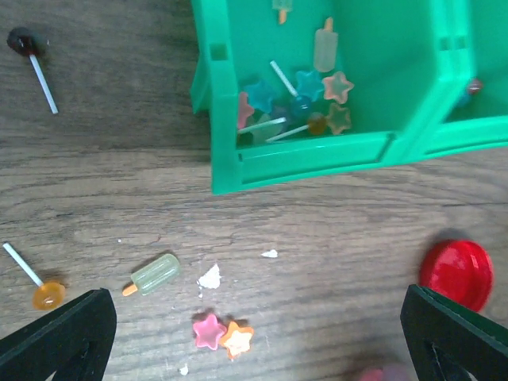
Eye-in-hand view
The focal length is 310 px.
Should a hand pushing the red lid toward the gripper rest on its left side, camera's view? No.
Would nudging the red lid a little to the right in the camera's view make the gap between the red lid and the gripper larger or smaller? Larger.
